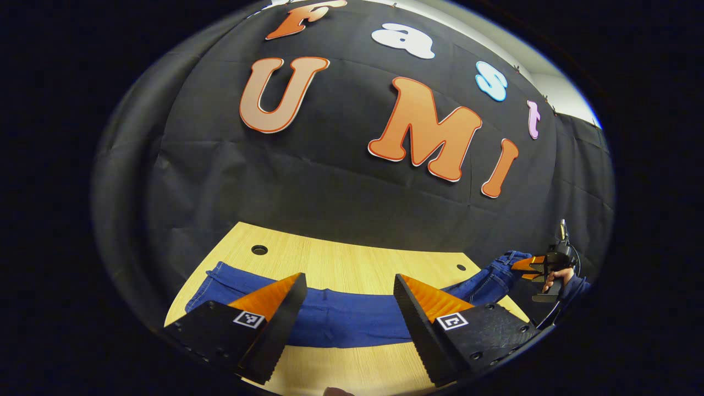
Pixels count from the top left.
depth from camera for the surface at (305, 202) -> around 61.1 cm
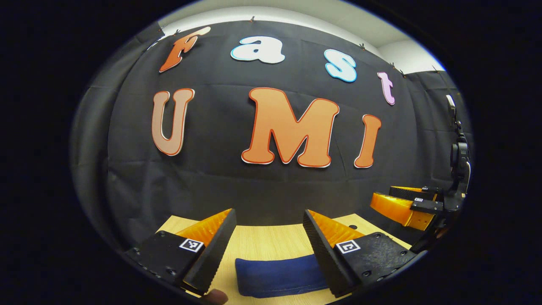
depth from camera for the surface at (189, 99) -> around 40.6 cm
